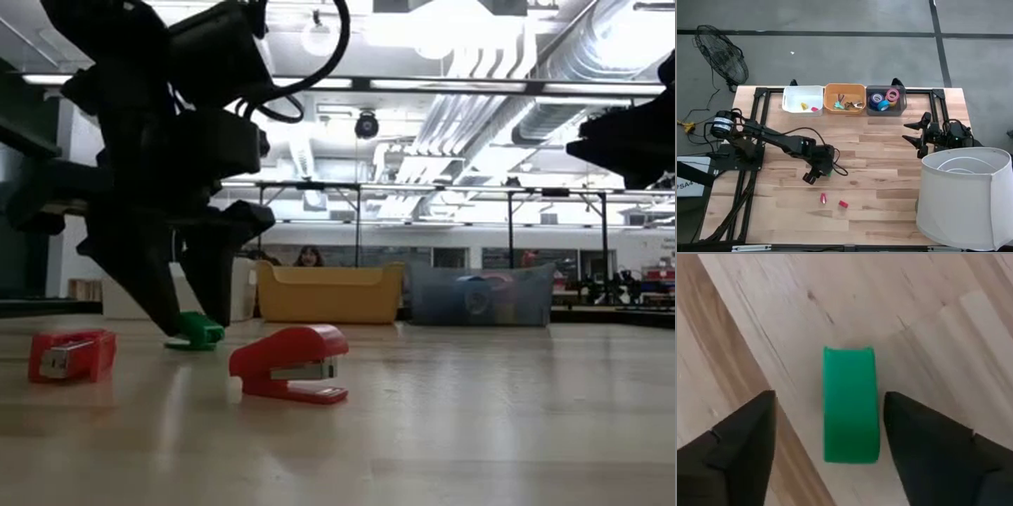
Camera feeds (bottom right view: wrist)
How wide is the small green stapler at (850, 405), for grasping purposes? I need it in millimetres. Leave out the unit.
17
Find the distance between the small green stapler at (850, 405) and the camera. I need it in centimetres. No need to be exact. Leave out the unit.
10
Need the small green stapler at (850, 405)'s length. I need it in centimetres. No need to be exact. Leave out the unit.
4
